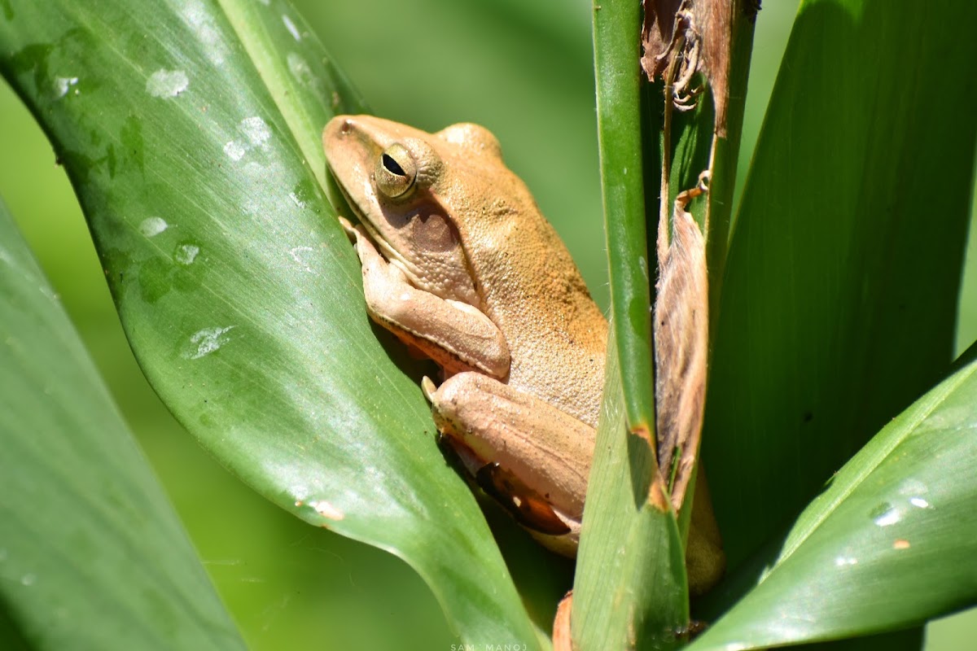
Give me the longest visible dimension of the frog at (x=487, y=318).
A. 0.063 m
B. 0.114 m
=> A
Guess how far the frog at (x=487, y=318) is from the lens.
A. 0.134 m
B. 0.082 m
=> A
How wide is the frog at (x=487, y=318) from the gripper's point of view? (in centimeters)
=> 2.0 cm
